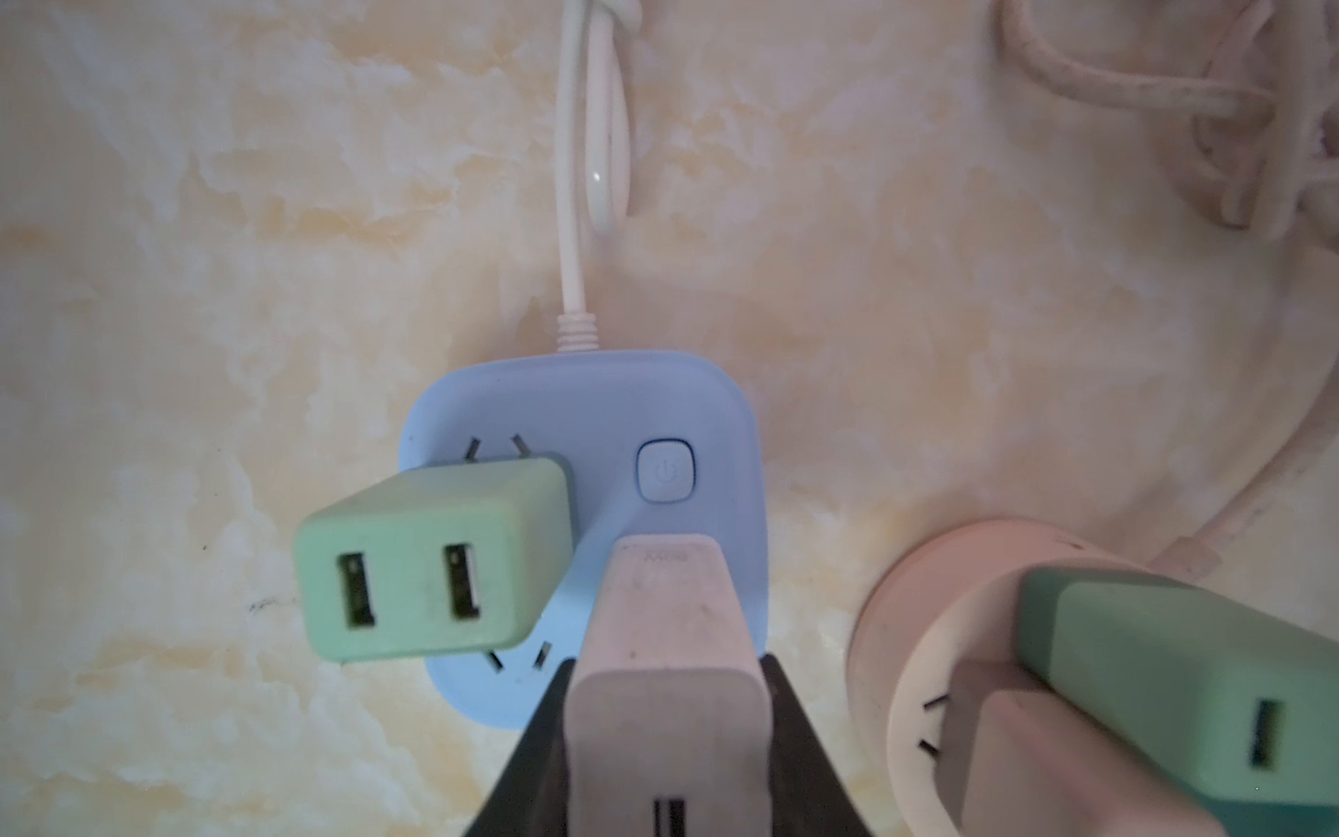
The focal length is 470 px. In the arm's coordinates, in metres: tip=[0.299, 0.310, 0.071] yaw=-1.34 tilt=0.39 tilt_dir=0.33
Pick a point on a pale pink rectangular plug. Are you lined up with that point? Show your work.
Pale pink rectangular plug: pixel (663, 602)
Going straight down, the gripper lands at: (660, 688)
Offset right in the image ≈ 0.001 m
Offset up in the image ≈ 0.017 m
Image right, in the arm's axes = (cos(yaw), sin(yaw)) = (cos(-1.34), sin(-1.34)) = (0.229, -0.973)
Image up, in the arm's axes = (-sin(yaw), cos(yaw)) = (0.973, 0.229)
Move = offset right * image right + offset up * image up = 0.001 * (0.229, -0.973) + 0.017 * (0.973, 0.229) = (0.017, 0.003) m
Goal = tip + move = (0.299, 0.310) + (0.017, 0.003) = (0.316, 0.313) m
Distance to move = sqrt(0.017^2 + 0.003^2) = 0.017 m
Lined up (within 0.02 m)? 0.017 < 0.02, so yes
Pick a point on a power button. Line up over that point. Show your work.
Power button: pixel (664, 471)
Going straight down, the gripper lands at: (660, 688)
Offset right in the image ≈ 0.000 m
Offset up in the image ≈ 0.035 m
Image right, in the arm's axes = (cos(yaw), sin(yaw)) = (cos(-1.34), sin(-1.34)) = (0.229, -0.973)
Image up, in the arm's axes = (-sin(yaw), cos(yaw)) = (0.973, 0.229)
Move = offset right * image right + offset up * image up = 0.000 * (0.229, -0.973) + 0.035 * (0.973, 0.229) = (0.034, 0.008) m
Goal = tip + move = (0.299, 0.310) + (0.034, 0.008) = (0.333, 0.318) m
Distance to move = sqrt(0.034^2 + 0.008^2) = 0.035 m
Lined up already (within 0.02 m)? 0.035 >= 0.02, so no
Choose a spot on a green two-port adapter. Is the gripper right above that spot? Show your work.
Green two-port adapter: pixel (427, 559)
Going straight down, the gripper lands at: (660, 688)
Offset right in the image ≈ -0.038 m
Offset up in the image ≈ 0.030 m
Image right, in the arm's axes = (cos(yaw), sin(yaw)) = (cos(-1.34), sin(-1.34)) = (0.229, -0.973)
Image up, in the arm's axes = (-sin(yaw), cos(yaw)) = (0.973, 0.229)
Move = offset right * image right + offset up * image up = -0.038 * (0.229, -0.973) + 0.030 * (0.973, 0.229) = (0.020, 0.044) m
Goal = tip + move = (0.299, 0.310) + (0.020, 0.044) = (0.319, 0.354) m
Distance to move = sqrt(0.020^2 + 0.044^2) = 0.048 m
Lined up (within 0.02 m)? 0.048 >= 0.02, so no
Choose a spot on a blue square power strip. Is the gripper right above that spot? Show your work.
Blue square power strip: pixel (602, 405)
Going straight down, the gripper lands at: (660, 688)
Offset right in the image ≈ -0.017 m
Offset up in the image ≈ 0.051 m
Image right, in the arm's axes = (cos(yaw), sin(yaw)) = (cos(-1.34), sin(-1.34)) = (0.229, -0.973)
Image up, in the arm's axes = (-sin(yaw), cos(yaw)) = (0.973, 0.229)
Move = offset right * image right + offset up * image up = -0.017 * (0.229, -0.973) + 0.051 * (0.973, 0.229) = (0.046, 0.028) m
Goal = tip + move = (0.299, 0.310) + (0.046, 0.028) = (0.345, 0.338) m
Distance to move = sqrt(0.046^2 + 0.028^2) = 0.054 m
Lined up (within 0.02 m)? 0.054 >= 0.02, so no
